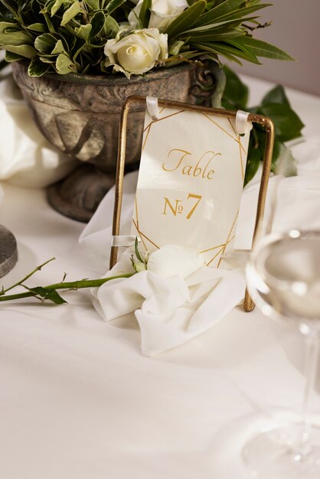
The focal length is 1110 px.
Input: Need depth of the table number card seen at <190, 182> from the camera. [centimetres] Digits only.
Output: 109.7
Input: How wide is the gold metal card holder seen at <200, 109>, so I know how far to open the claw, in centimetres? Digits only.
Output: 14.6
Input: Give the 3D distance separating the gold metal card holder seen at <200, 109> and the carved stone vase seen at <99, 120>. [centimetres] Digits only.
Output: 13.8
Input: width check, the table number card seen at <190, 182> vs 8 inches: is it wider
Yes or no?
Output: no
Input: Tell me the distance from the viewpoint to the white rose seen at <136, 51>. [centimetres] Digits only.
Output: 108.5
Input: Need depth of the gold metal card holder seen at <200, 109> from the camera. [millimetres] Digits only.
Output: 1078
